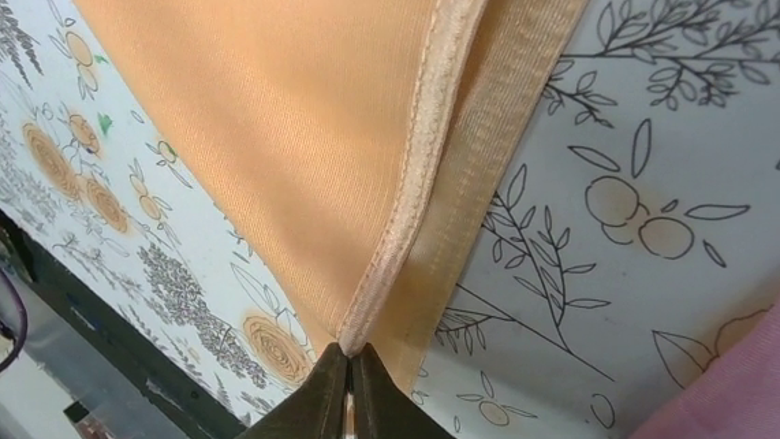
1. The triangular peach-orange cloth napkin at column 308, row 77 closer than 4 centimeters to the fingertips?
no
